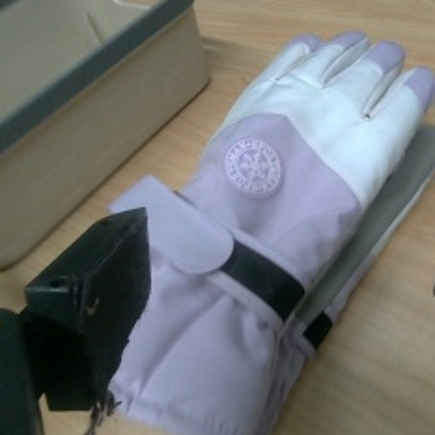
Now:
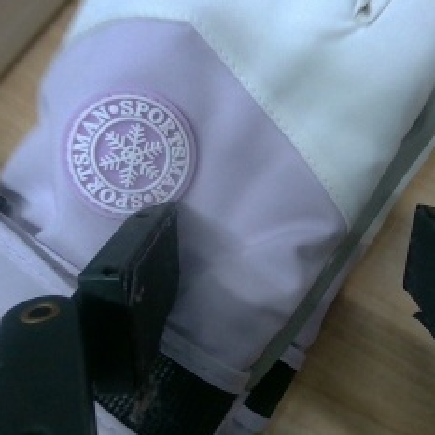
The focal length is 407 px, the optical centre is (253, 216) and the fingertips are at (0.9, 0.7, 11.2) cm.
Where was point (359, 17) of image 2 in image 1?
[364, 118]
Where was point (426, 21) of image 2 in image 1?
[396, 120]
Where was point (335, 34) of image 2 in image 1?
[353, 124]
